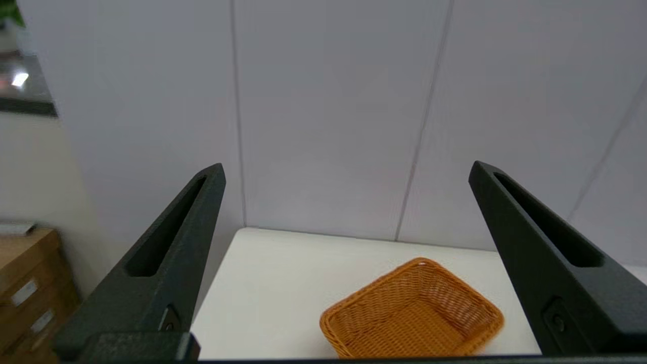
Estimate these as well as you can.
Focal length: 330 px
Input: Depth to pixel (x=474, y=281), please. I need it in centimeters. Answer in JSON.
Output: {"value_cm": 76.2}
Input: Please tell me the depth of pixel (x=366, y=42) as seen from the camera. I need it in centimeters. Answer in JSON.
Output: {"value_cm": 60.3}
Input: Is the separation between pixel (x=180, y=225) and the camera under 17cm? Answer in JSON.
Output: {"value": true}
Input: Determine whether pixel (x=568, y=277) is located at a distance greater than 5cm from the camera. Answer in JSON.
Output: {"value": true}
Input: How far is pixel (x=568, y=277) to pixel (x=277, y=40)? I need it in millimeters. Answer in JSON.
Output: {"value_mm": 627}
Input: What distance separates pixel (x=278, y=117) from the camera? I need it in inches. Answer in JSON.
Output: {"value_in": 27.1}
